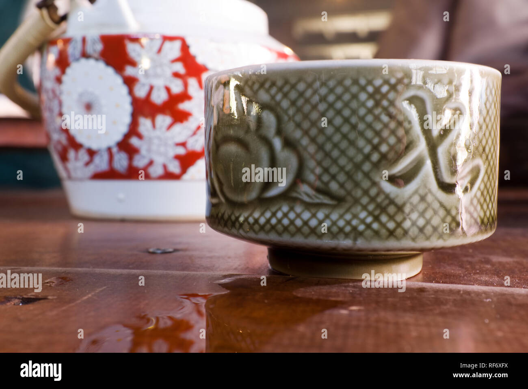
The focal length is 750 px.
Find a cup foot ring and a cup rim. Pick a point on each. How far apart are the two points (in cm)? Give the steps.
Cup foot ring: pixel (345, 264), depth ≈ 21.4 cm
Cup rim: pixel (353, 64), depth ≈ 19.5 cm
Offset in the image plane ≈ 5.3 cm
Depth offset = 21.4 − 19.5 = 1.9 cm
Distance = √(offset in the image plane² + depth offset²) = √(5.3² + 1.9²) = 5.6 cm
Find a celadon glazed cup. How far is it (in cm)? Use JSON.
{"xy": [352, 161], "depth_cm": 19.6}
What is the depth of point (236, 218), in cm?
21.2
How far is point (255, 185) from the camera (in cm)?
20.7
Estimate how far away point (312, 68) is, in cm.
19.7
